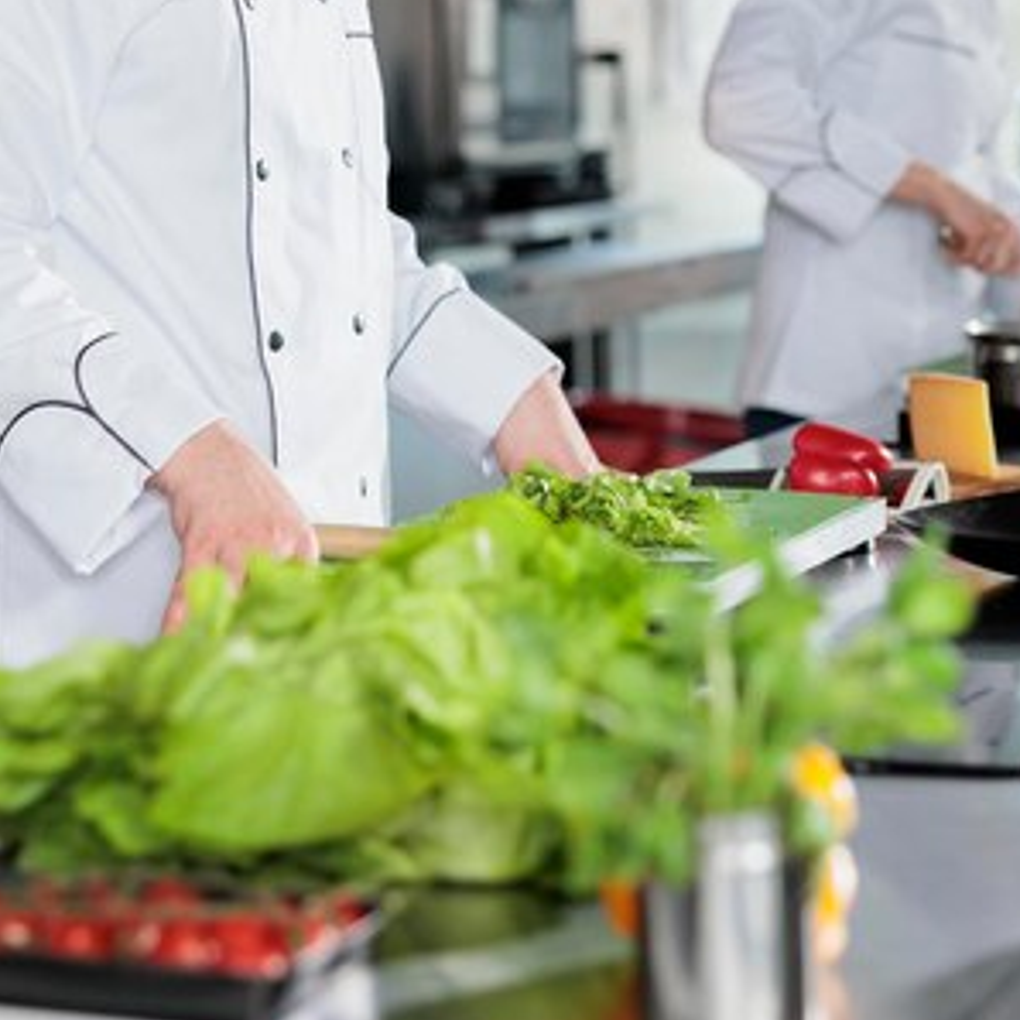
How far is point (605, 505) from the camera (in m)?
2.053
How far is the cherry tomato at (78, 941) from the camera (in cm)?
125.5
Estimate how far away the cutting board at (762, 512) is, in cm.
223.4
